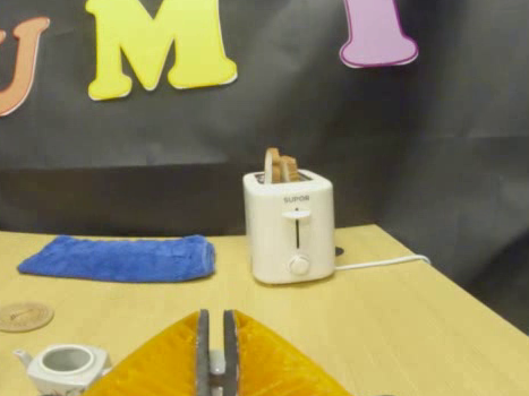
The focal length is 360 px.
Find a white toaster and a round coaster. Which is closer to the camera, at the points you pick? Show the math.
White toaster: pixel (287, 206), depth: about 49.3 cm
Round coaster: pixel (19, 317), depth: about 38.3 cm
Depths: 38.3 < 49.3
Closer to the camera: round coaster
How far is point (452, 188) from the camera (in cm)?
62.5
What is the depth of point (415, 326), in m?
0.32
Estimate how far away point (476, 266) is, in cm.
58.8
